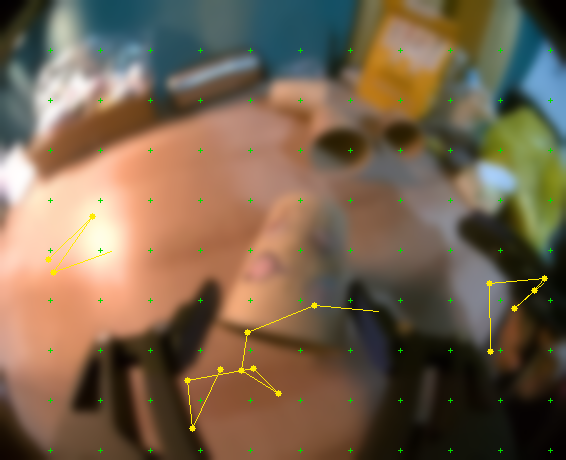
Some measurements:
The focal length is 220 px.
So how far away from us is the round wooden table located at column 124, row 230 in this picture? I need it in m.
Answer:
approximately 0.186 metres
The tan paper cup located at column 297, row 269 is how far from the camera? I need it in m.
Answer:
approximately 0.097 metres
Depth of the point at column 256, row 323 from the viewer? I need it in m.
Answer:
approximately 0.079 metres
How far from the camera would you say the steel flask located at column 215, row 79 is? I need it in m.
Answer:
approximately 0.273 metres
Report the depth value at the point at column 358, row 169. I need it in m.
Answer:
approximately 0.247 metres
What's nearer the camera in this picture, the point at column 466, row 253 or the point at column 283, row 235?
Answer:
the point at column 283, row 235
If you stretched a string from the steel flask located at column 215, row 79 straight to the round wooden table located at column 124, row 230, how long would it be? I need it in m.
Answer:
approximately 0.260 metres
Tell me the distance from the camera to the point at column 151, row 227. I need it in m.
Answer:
approximately 0.193 metres
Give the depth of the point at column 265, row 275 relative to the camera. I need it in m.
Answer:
approximately 0.096 metres
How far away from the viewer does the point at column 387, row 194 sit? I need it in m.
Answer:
approximately 0.255 metres
